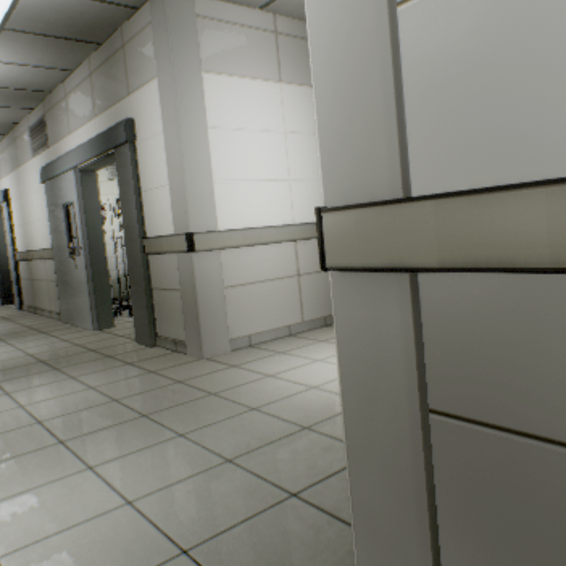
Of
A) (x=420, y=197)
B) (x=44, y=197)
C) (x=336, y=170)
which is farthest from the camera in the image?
(x=44, y=197)

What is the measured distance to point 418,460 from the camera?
133 cm

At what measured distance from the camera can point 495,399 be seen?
3.80 ft

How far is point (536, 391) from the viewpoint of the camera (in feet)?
3.54

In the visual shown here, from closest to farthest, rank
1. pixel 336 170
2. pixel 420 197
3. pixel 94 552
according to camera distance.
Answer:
1. pixel 420 197
2. pixel 336 170
3. pixel 94 552

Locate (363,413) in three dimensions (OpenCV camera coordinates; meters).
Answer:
(0.23, 0.36, 1.46)

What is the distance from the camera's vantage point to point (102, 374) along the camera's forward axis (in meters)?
4.53

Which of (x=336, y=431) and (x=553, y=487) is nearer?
(x=553, y=487)

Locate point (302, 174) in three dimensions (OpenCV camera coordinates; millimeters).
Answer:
(213, -1157, 5428)

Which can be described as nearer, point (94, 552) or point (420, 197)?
point (420, 197)

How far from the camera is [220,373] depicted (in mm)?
4195

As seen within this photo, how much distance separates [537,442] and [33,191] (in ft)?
29.8

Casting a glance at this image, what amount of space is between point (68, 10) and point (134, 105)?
0.99m

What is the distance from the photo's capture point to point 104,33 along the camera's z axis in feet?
17.4

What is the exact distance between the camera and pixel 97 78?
19.2 feet

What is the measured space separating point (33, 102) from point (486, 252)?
8.11m

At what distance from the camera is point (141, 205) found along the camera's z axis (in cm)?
534

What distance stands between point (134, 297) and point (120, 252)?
191 inches

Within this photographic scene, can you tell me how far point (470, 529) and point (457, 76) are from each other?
1.07 meters

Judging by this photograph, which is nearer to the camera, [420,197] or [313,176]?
[420,197]

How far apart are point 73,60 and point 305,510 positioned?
5.85m

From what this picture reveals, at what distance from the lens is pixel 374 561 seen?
1.51 m

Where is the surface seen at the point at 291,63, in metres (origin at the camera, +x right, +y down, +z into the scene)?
(0.09, -2.30, 5.30)
